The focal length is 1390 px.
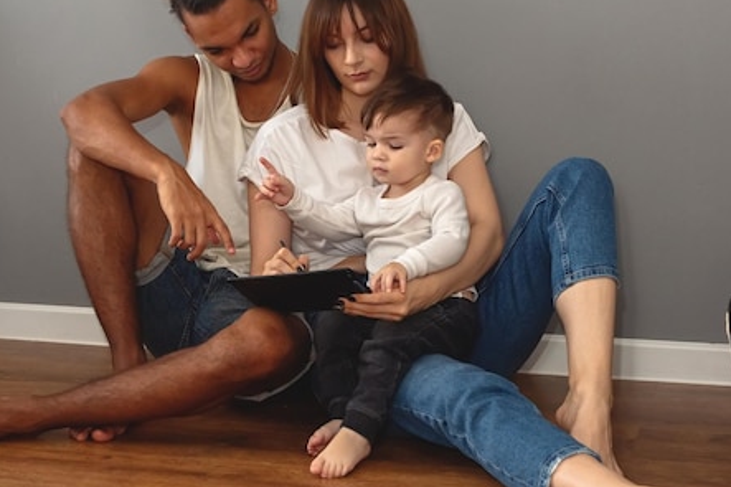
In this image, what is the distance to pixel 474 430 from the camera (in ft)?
6.97

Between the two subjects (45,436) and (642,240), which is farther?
(642,240)

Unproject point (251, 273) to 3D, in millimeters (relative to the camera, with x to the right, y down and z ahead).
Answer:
(-201, 52, 2453)

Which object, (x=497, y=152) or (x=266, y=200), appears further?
(x=497, y=152)

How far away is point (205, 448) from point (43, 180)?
1068 mm

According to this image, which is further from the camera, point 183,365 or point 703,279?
point 703,279

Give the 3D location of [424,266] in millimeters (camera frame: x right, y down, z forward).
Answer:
(97, 38, 2266)

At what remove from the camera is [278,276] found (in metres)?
2.14

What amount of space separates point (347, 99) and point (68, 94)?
3.07 ft

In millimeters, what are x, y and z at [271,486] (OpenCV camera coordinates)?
(-148, 382, 2189)

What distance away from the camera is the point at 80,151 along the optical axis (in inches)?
99.1

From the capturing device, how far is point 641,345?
2.93 m

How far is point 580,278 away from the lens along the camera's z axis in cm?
225

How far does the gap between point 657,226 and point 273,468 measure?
1038mm

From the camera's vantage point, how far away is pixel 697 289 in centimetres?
289

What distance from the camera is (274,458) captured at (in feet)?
7.69

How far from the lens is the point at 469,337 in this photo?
239 centimetres

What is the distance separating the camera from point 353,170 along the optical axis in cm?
246

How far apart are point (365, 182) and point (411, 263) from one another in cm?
26

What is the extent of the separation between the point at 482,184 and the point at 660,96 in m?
0.59

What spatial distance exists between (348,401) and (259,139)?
0.51 meters
